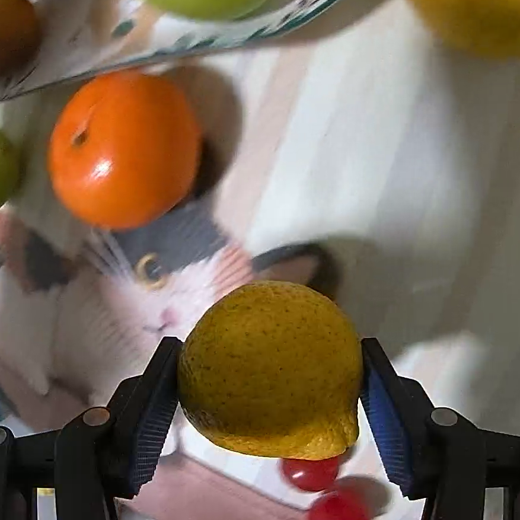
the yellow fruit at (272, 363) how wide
5.0 cm
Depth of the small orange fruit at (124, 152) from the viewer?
11.0 cm
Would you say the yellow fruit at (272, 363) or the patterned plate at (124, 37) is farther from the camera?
The patterned plate
